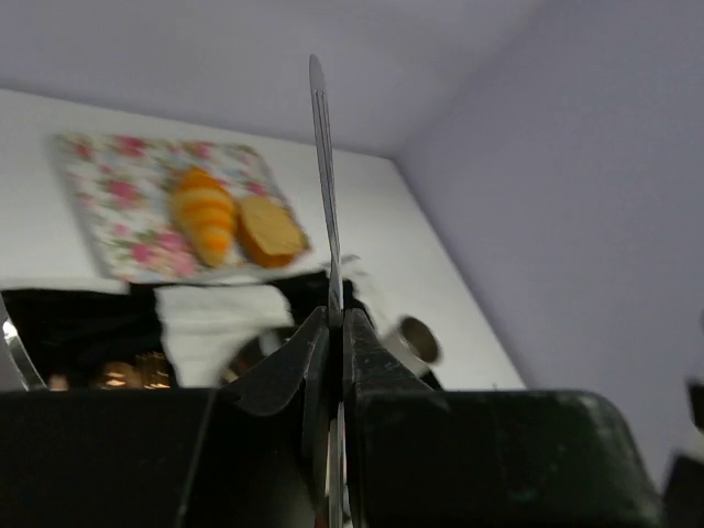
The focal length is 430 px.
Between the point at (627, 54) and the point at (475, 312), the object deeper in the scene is the point at (475, 312).
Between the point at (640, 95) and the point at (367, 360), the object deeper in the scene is the point at (640, 95).
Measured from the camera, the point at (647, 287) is 29 inches away.
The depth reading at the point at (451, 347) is 30 inches.
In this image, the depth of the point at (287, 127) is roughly 30 inches.
